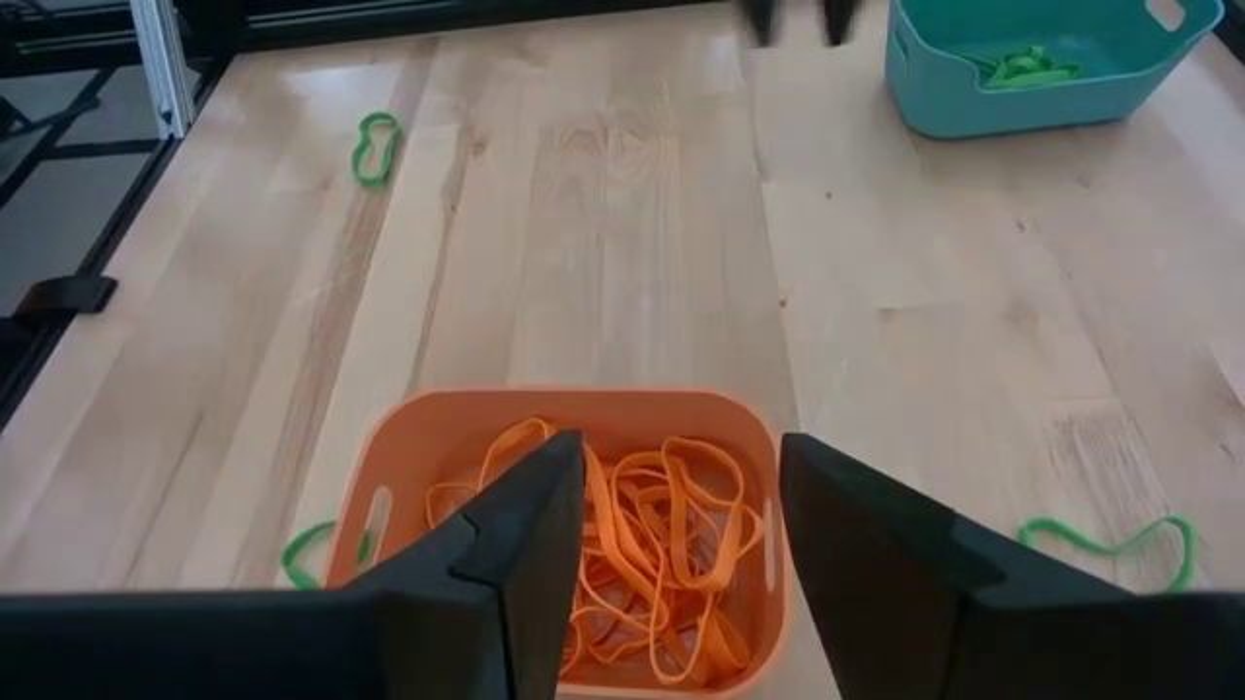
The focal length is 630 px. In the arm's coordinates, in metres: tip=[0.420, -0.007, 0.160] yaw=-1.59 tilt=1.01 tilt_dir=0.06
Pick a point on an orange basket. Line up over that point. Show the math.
Orange basket: at (430, 440)
Spot straight below the gripper: (706, 629)
Gap right in the image ≈ -0.107 m
Gap up in the image ≈ 0.077 m
Image right, in the arm's axes = (cos(yaw), sin(yaw)) = (cos(-1.59), sin(-1.59)) = (-0.019, -1.000)
Image up, in the arm's axes = (-sin(yaw), cos(yaw)) = (1.000, -0.019)
Move = gap right × image right + gap up × image up = -0.107 × (-0.019, -1.000) + 0.077 × (1.000, -0.019) = (0.079, 0.106) m
New position = tip + move = (0.420, -0.007) + (0.079, 0.106) = (0.499, 0.099) m
Distance to move = √(0.079² + 0.106²) = 0.132 m
Lined up before moving (within 0.02 m)? 0.132 ≥ 0.02, so no
